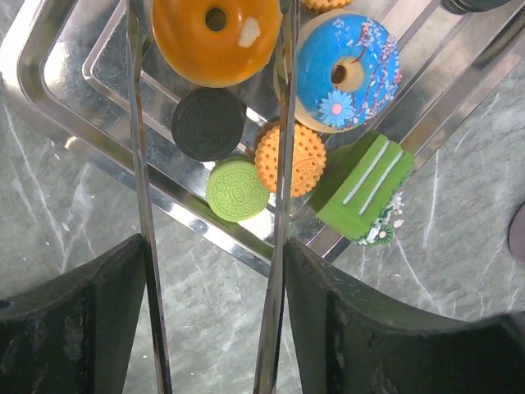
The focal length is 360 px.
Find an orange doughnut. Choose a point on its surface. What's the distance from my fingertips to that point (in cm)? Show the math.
Where the fingertips would meet: at (214, 241), depth ≈ 14.9 cm
Orange doughnut: at (214, 34), depth ≈ 19.1 cm
Ahead = object depth − fingertip depth = 19.1 − 14.9 = 4.2 cm
Right of the fingertips ≈ -0.2 cm
Down from the fingertips ≈ -10.6 cm
Distance = √(ahead² + right² + down²) = √(4.2² + (-0.2)² + (-10.6)²) = 11.4 cm
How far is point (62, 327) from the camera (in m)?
0.073
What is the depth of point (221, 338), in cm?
29.8
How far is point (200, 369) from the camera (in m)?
0.309
